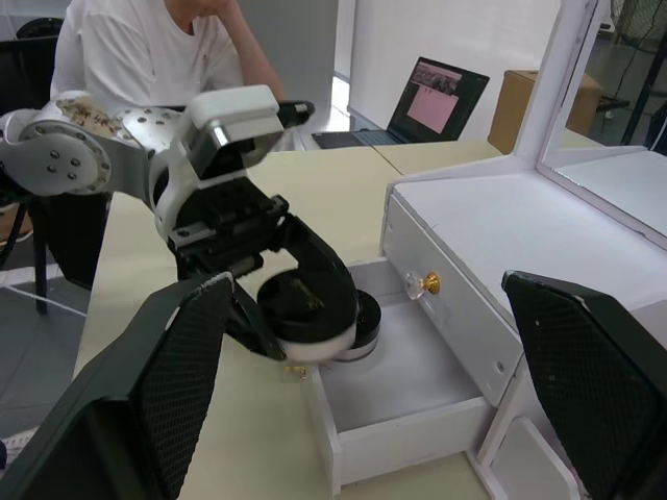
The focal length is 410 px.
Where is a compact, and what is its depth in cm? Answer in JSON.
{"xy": [309, 306], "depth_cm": 21.5}
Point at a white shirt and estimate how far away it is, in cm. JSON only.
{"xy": [123, 51], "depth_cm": 85.0}
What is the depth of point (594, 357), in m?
0.070
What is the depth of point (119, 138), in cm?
24.8
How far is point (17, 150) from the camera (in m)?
0.244
